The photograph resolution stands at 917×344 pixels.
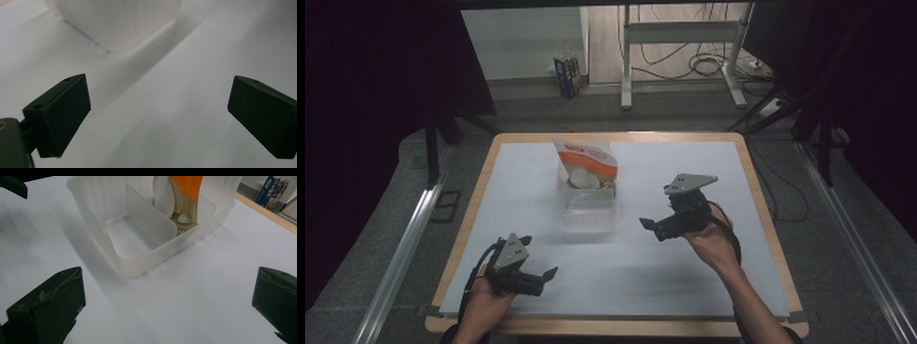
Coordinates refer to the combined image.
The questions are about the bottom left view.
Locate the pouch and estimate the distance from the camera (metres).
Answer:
(181, 191), 0.212 metres

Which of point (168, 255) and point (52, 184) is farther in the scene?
point (52, 184)

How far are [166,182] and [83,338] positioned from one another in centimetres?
22.9

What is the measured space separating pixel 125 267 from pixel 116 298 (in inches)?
1.82

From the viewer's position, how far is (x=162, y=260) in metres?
0.26

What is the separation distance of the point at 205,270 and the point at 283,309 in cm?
19.4

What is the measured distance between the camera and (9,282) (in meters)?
0.24

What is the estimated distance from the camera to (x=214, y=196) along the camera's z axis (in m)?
0.31

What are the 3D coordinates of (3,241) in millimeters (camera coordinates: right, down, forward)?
(-233, -29, 284)

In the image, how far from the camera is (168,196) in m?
0.25

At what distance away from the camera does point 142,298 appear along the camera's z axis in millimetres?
229

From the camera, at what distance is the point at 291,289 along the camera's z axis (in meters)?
0.07

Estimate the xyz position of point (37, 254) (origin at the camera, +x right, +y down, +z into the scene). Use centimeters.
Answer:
(-17.1, -0.9, 27.1)

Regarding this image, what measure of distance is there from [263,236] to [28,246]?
0.40 metres

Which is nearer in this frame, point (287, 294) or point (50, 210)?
point (287, 294)

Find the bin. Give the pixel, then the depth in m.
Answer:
[152, 223], 0.271 m

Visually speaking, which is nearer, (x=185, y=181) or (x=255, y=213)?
(x=185, y=181)

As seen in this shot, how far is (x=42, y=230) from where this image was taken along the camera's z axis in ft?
0.99

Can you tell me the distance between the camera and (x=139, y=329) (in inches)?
8.11
